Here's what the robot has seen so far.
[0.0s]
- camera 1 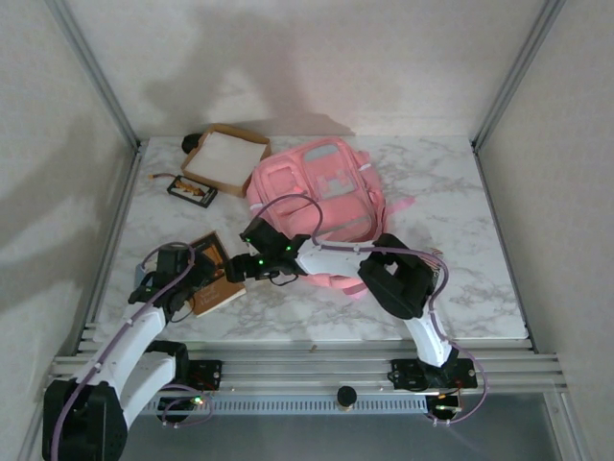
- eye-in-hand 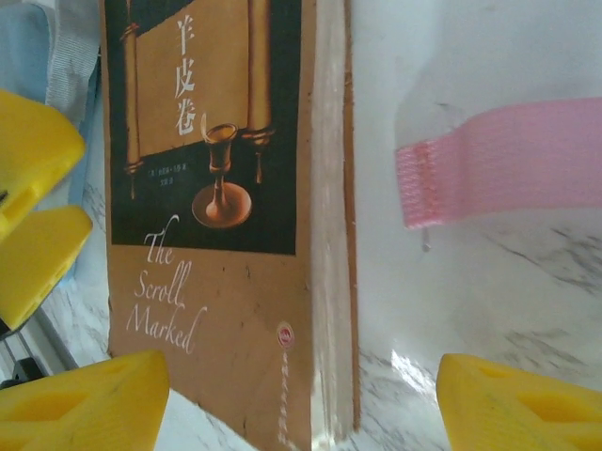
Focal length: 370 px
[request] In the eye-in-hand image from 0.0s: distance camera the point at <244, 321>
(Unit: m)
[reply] 0.128 m
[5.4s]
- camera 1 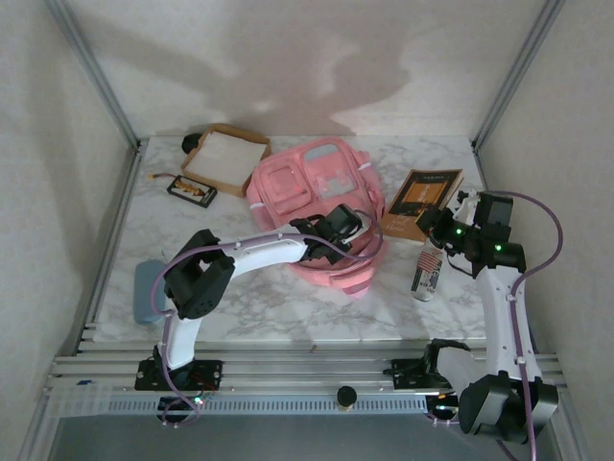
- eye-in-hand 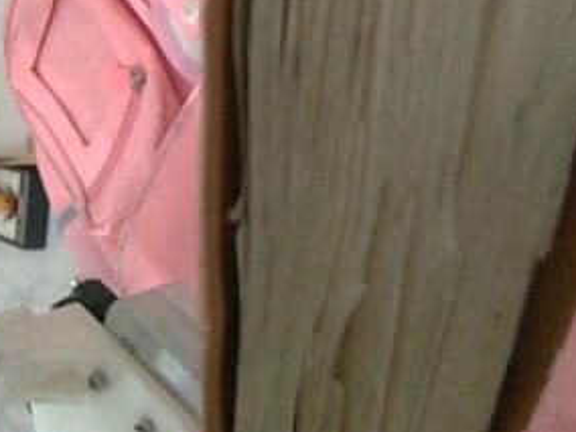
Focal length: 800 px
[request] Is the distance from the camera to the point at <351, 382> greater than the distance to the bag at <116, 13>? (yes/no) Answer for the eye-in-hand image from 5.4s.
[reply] no
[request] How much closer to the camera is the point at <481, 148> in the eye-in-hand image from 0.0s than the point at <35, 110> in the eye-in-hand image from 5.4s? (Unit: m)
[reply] 0.396 m
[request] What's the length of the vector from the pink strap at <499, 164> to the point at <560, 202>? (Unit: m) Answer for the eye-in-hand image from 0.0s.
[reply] 0.018 m
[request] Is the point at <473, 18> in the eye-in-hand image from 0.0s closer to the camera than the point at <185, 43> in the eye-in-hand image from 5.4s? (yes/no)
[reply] yes
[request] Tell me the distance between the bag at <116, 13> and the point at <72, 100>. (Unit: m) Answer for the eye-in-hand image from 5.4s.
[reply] 0.067 m
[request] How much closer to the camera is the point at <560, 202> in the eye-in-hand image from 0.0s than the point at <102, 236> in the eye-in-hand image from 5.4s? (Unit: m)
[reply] 0.358 m
